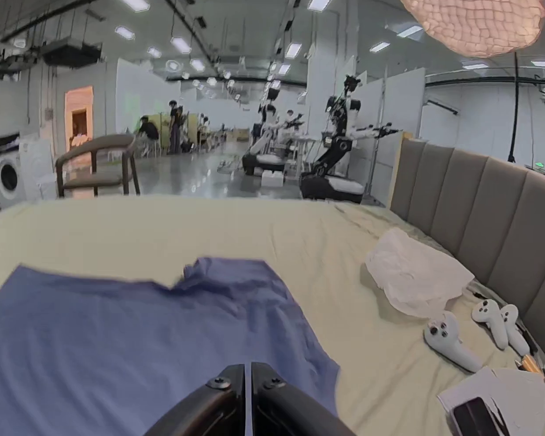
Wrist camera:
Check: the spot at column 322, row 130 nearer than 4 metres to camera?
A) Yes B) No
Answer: B) No
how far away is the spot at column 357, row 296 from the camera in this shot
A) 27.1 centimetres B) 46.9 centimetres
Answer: B) 46.9 centimetres
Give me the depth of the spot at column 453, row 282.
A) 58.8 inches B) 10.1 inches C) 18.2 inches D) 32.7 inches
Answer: C) 18.2 inches
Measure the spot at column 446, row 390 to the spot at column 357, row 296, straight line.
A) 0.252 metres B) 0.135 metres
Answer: A) 0.252 metres
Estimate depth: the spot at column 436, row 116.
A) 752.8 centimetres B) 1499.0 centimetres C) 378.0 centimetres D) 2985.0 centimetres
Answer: A) 752.8 centimetres
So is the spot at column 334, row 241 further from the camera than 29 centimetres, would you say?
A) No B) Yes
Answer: B) Yes
